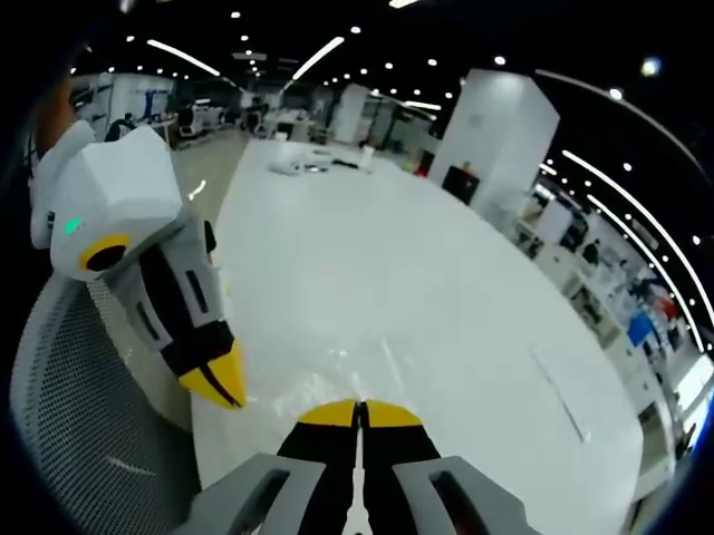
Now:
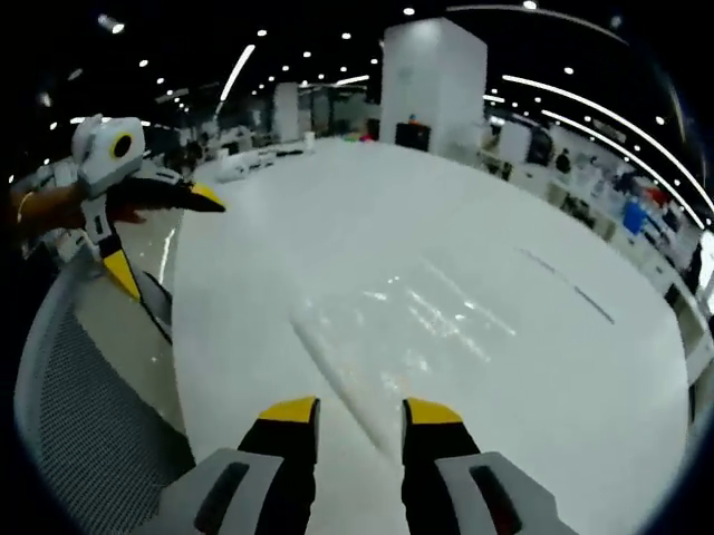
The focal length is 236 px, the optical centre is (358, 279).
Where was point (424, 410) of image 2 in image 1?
on the gripper
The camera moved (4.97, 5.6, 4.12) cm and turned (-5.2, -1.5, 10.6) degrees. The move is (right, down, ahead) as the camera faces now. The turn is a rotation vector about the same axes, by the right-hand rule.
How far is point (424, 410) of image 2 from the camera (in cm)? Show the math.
In image 1: it moves with the camera, so can't triangulate
Estimated depth: about 8.1 cm
